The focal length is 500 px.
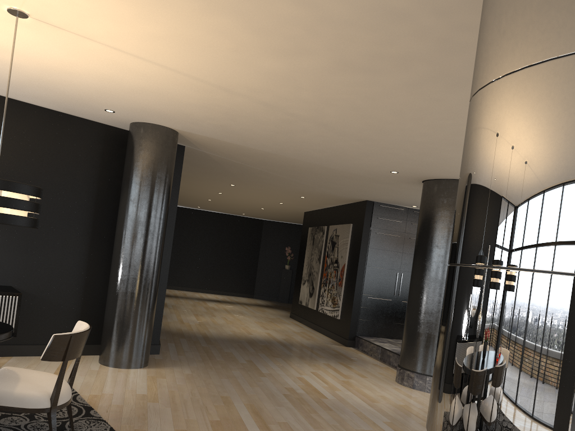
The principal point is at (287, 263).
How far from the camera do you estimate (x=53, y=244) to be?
219 inches

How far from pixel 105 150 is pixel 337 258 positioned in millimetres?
5409

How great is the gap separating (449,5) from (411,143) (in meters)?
2.58

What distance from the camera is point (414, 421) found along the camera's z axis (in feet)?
16.3

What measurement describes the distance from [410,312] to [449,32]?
4434 mm

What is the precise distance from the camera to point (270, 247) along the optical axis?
55.8 feet

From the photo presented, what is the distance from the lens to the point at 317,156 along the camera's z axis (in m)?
6.02

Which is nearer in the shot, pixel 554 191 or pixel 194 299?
pixel 554 191

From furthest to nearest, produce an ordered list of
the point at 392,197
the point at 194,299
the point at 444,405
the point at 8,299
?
the point at 194,299, the point at 392,197, the point at 8,299, the point at 444,405

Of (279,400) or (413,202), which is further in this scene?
(413,202)

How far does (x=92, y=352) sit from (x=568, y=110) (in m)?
5.71

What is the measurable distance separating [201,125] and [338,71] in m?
2.33

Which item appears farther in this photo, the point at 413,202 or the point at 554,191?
the point at 413,202

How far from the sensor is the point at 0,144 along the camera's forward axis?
3.08 metres

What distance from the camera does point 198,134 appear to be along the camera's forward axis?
571 cm

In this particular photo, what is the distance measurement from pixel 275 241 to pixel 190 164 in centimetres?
927

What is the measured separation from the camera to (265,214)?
1482 cm

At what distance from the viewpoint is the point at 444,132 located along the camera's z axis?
14.4ft

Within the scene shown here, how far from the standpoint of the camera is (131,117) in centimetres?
534

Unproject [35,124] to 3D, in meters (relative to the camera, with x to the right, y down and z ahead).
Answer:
(-2.72, -1.50, 5.35)

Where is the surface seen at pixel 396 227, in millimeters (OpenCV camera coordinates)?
(2049, -665, 9301)

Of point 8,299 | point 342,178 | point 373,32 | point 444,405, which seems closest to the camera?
point 444,405

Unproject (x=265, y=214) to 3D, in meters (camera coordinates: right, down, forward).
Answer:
(-0.66, -1.46, 14.84)
